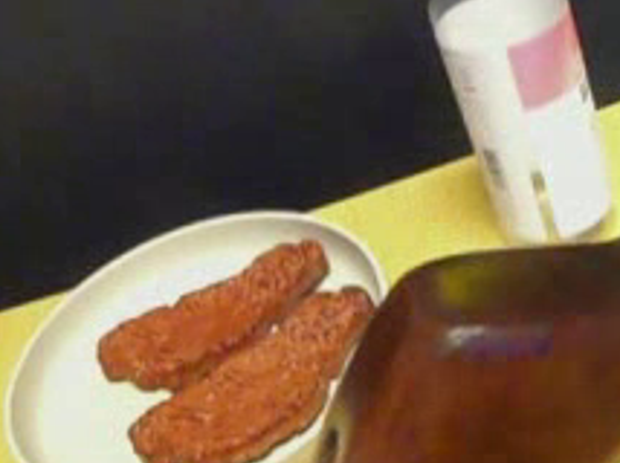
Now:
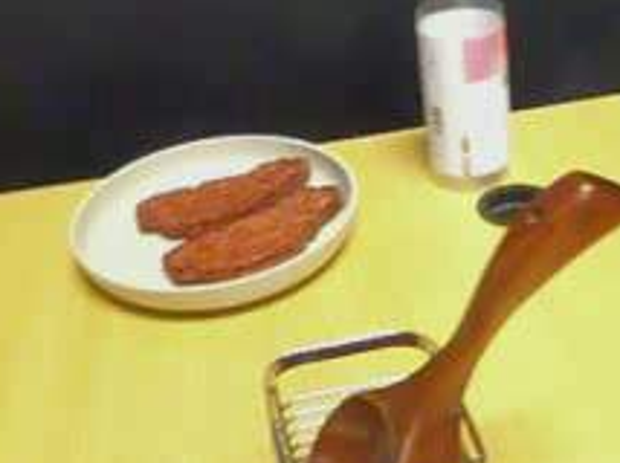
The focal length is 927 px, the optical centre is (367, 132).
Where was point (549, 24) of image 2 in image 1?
out of view
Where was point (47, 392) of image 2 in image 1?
out of view
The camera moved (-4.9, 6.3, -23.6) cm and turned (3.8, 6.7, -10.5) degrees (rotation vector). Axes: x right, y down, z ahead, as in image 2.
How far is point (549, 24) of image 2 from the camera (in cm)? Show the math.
Match in image 1: out of view, so can't triangulate
Estimated depth ≈ 96.3 cm
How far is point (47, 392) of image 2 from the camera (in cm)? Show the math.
Match in image 1: out of view, so can't triangulate
Estimated depth ≈ 51.1 cm
